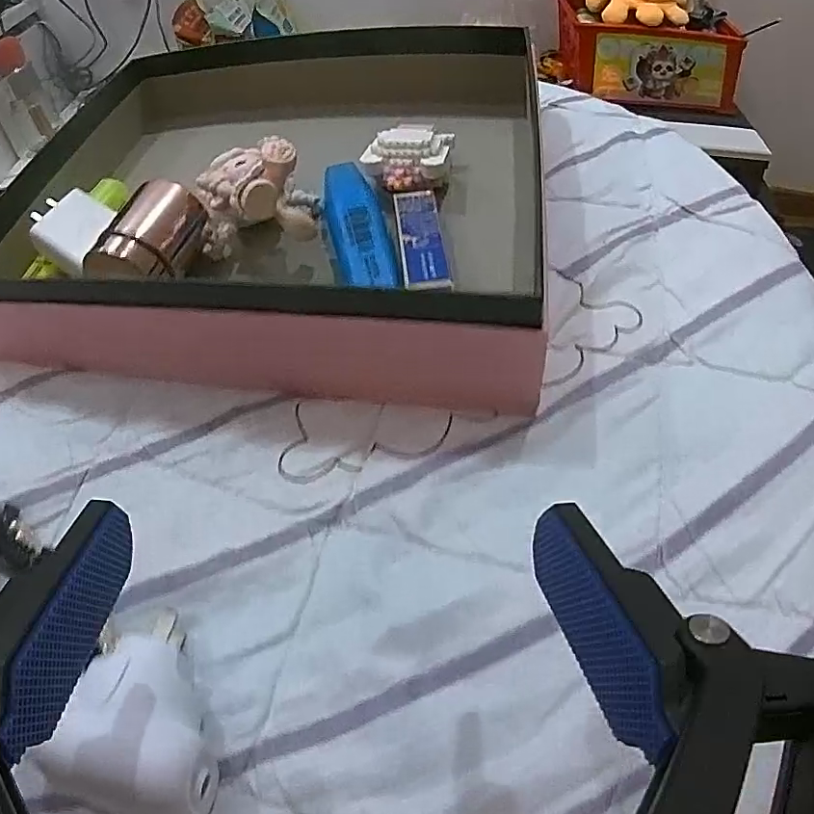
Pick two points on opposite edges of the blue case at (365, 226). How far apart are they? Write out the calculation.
Real size ~ 2.9 cm
Edges: (327, 236), (387, 221)
Apparent size = sqrt((387 - 327)**2 + (236 - 221)**2) = 62 px
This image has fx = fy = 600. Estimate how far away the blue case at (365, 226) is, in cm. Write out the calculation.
Depth = focal length * real size / apparent size = 600 * 2.9 / 62 = 28.1 cm
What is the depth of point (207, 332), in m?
0.224
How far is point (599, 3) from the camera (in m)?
0.822
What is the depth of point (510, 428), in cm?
20.9
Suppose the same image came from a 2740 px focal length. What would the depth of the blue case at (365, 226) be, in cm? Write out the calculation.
Depth = focal length * real size / apparent size = 2740 * 2.9 / 62 = 128.2 cm
